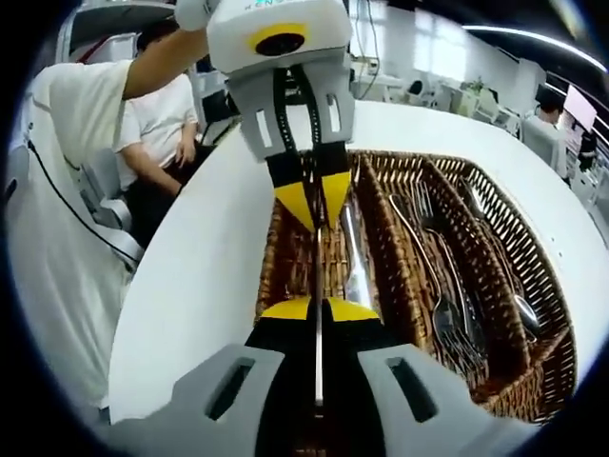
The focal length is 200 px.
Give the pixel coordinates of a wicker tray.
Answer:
(400, 276)

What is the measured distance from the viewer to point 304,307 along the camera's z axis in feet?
0.328

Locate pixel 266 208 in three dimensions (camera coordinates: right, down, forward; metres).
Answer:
(-0.069, -0.011, 0.294)

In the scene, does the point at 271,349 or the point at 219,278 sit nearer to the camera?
the point at 271,349

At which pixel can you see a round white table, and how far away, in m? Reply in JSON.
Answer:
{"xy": [201, 287], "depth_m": 0.176}

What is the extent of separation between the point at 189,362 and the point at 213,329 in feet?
0.138

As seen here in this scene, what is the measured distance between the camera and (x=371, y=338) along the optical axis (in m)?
0.070

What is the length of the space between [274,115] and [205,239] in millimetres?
181

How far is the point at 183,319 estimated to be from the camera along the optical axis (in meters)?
0.143

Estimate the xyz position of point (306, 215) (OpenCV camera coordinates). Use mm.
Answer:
(-5, 0, 138)

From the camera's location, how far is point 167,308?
0.144m

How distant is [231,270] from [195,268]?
42 millimetres

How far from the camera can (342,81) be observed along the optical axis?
0.328 feet

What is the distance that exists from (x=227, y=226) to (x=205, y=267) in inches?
2.74

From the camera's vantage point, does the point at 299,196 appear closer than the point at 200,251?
Yes

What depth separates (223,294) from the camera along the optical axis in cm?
17.8

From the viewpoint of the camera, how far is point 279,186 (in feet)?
0.422

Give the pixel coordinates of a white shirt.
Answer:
(57, 248)

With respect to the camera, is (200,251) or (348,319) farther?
(200,251)

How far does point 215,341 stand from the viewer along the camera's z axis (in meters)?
0.139
